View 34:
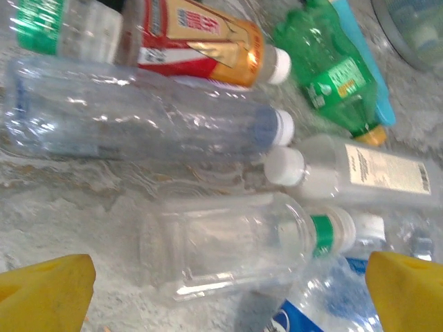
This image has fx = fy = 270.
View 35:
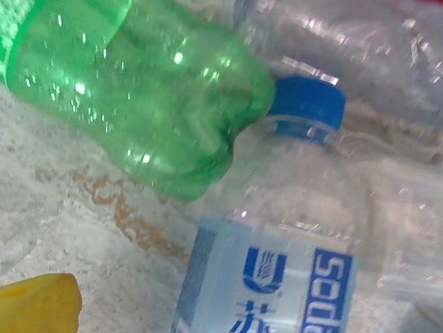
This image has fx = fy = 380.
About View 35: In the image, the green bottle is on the left.
